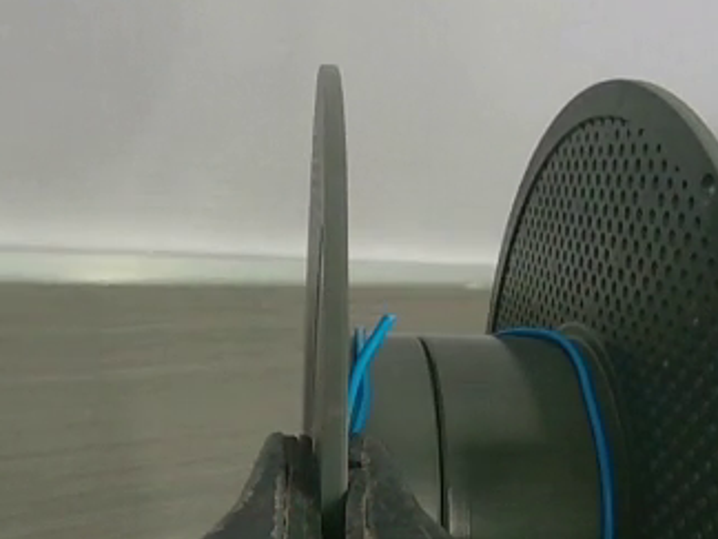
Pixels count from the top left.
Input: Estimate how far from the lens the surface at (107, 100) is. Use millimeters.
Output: 562 millimeters
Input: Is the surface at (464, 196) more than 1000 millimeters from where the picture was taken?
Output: Nope
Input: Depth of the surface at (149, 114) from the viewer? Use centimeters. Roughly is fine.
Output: 58 centimeters
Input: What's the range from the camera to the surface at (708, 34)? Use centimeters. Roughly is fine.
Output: 69 centimeters
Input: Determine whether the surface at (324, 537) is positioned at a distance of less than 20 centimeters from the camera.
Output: Yep
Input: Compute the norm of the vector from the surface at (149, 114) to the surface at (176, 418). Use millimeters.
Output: 215 millimeters
